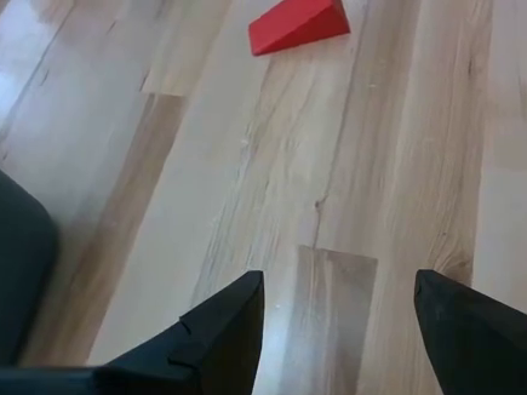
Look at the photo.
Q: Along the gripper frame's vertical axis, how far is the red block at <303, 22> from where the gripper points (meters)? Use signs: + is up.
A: 0.089
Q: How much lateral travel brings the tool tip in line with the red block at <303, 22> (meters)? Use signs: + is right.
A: -0.010
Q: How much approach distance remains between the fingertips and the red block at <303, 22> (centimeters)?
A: 17.3
